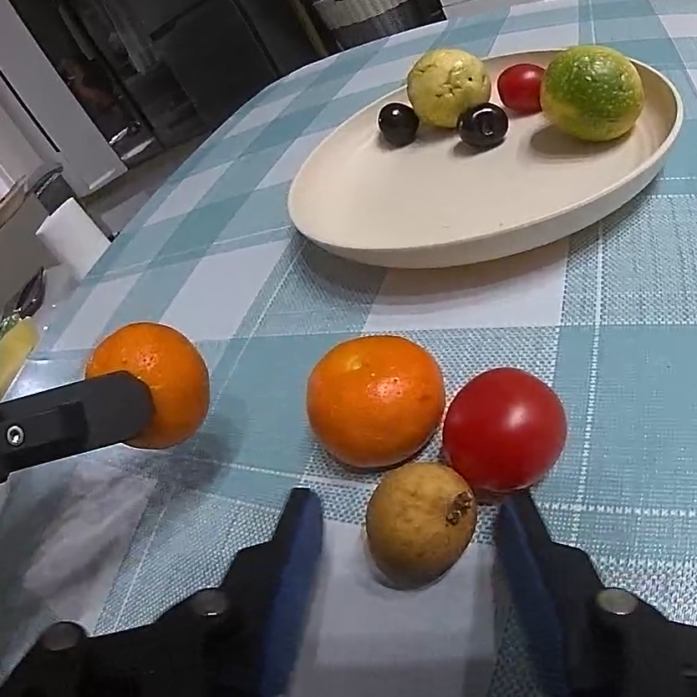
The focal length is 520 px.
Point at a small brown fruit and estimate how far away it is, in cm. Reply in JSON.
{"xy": [419, 536], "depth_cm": 11.3}
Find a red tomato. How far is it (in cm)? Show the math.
Pixel: (503, 429)
Edge pixels: (459, 474), (551, 387)
Size in the image = √((551 − 459)² + (474 − 387)²) = 127 px
True size ≈ 3.1 cm
Depth = focal length × true size / size in the image = 520 × 3.1 / 127 = 12.7 cm
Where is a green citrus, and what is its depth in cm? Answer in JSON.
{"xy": [591, 93], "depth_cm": 18.5}
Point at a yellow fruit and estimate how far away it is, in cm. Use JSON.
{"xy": [449, 87], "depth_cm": 24.2}
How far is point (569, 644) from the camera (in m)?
0.071
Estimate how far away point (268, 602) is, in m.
0.083
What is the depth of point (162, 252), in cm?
35.0
